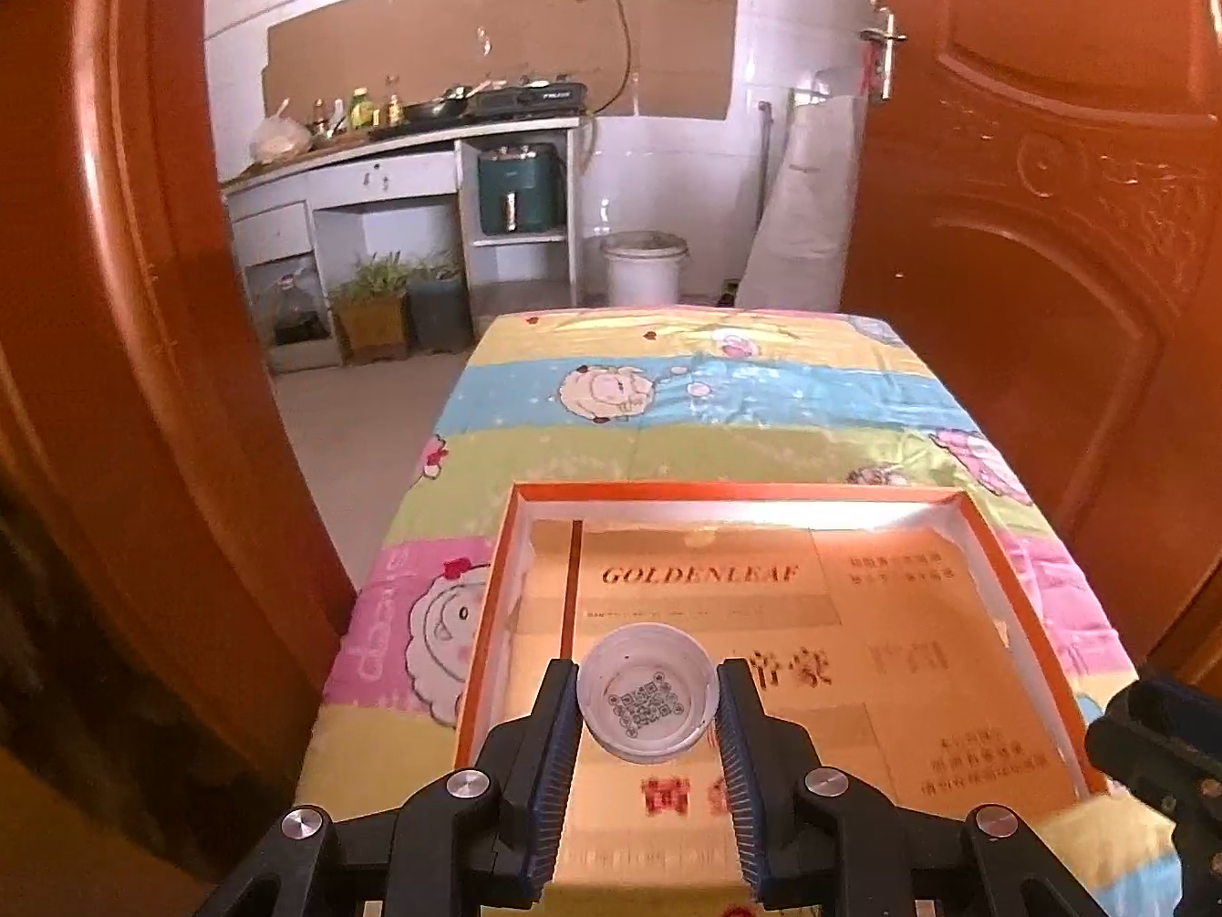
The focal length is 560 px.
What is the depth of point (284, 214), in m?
1.273
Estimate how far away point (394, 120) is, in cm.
135.7
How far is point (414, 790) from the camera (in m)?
0.222
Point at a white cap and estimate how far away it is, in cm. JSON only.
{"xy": [644, 685], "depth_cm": 11.6}
